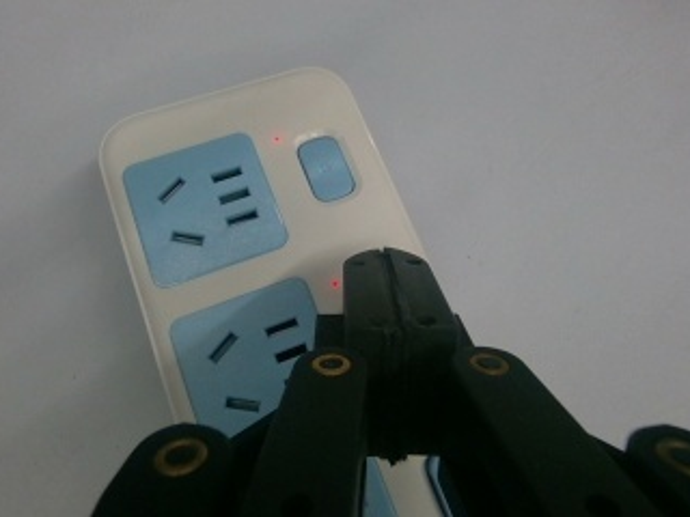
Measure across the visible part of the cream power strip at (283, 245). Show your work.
Physical size ≈ 6.9 cm
Edges: (135, 288), (404, 211)
Apparent size = √((404 − 135)² + (288 − 211)²) = 280 px
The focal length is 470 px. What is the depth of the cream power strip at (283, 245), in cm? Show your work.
Distance = focal length × physical size / apparent size = 470 × 6.9 / 280 = 11.6 cm
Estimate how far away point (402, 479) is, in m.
0.094
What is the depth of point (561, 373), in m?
0.146
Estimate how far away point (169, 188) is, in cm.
11.8
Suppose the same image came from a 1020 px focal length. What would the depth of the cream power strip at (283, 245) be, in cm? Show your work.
Distance = focal length × physical size / apparent size = 1020 × 6.9 / 280 = 25.1 cm
